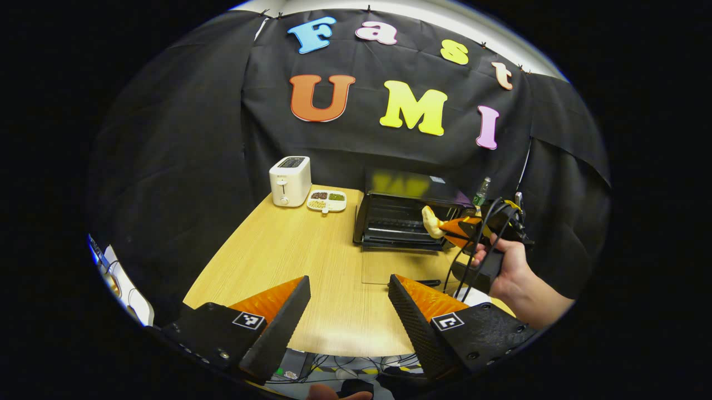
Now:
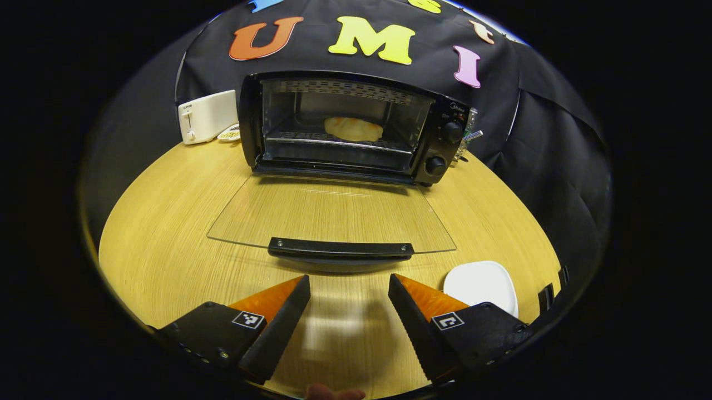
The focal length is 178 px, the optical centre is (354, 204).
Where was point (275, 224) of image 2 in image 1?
[379, 274]
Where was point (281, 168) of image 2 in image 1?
[376, 243]
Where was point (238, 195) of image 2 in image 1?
[352, 258]
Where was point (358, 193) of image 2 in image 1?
[414, 256]
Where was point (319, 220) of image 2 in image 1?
[399, 272]
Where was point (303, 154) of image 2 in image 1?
[386, 235]
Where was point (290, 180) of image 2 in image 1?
[378, 248]
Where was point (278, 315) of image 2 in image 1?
on the gripper
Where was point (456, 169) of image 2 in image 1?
hidden
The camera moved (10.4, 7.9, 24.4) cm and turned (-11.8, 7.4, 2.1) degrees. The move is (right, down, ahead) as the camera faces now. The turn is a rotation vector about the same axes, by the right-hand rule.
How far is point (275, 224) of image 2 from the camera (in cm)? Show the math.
Same point in image 1: (379, 274)
Lens distortion: too large to triangulate
Depth ≈ 19.0 cm
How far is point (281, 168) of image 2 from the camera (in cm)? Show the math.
Same point in image 1: (376, 243)
Lens distortion: too large to triangulate
Depth ≈ 23.7 cm
